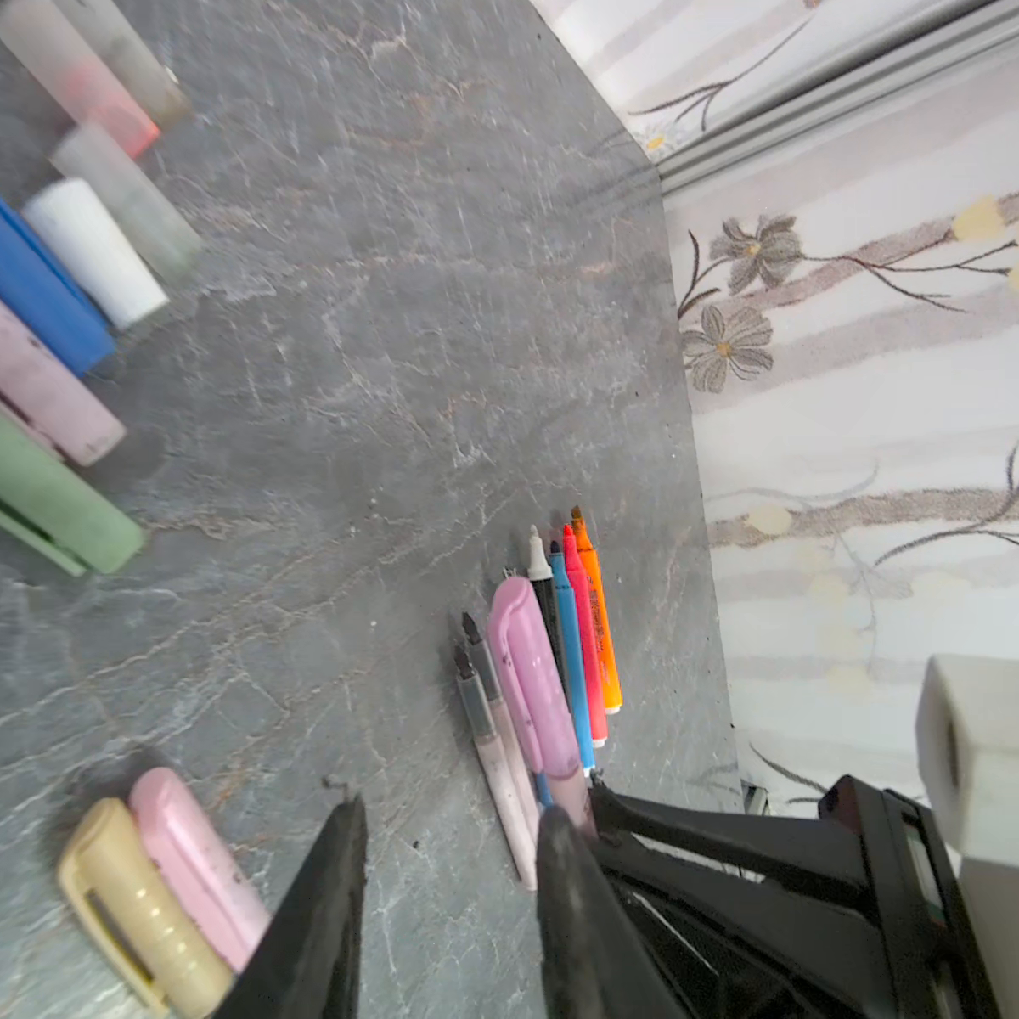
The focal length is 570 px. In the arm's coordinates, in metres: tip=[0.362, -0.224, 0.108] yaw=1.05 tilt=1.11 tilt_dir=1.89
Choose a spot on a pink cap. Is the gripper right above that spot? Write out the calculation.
Pink cap: pixel (205, 879)
Spot straight below the gripper: (188, 776)
Error right in the image ~ 0.005 m
Error up in the image ~ -0.023 m
Image right, in the arm's axes = (cos(yaw), sin(yaw)) = (cos(1.05), sin(1.05)) = (0.498, 0.867)
Image up, in the arm's axes = (-sin(yaw), cos(yaw)) = (-0.867, 0.498)
Move = error right * image right + error up * image up = 0.005 * (0.498, 0.867) + (-0.023) * (-0.867, 0.498) = (0.022, -0.007) m
Target = tip + move = (0.362, -0.224) + (0.022, -0.007) = (0.384, -0.231) m
Distance to move = sqrt(0.022**2 + (-0.007)**2) = 0.023 m
Lined up (within 0.02 m)? 0.023 >= 0.02, so no
